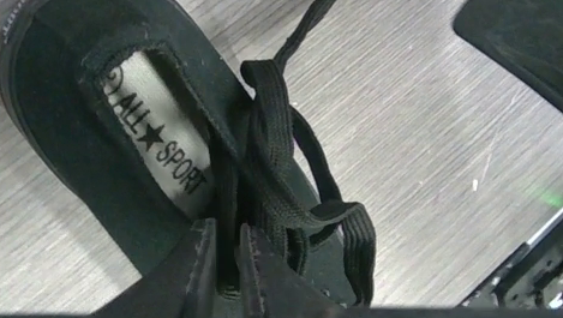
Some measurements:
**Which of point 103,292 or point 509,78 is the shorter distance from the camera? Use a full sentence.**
Checking point 103,292 against point 509,78, the one with less depth is point 103,292.

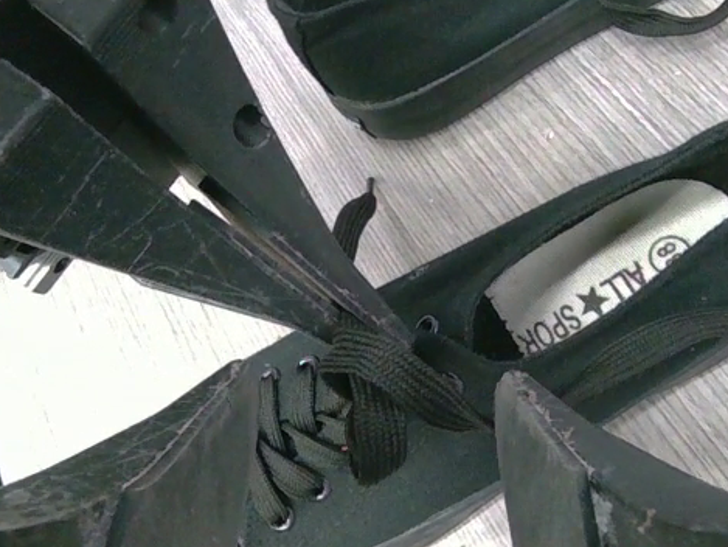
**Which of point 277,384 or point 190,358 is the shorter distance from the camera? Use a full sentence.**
Checking point 277,384 against point 190,358, the one with less depth is point 277,384.

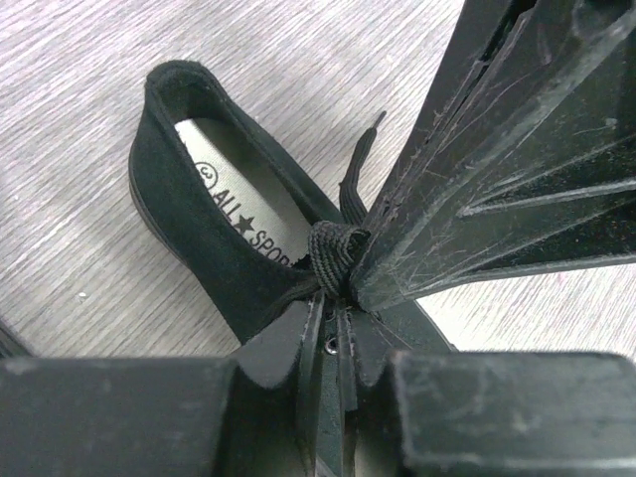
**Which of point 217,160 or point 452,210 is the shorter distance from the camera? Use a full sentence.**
Checking point 217,160 against point 452,210, the one with less depth is point 452,210.

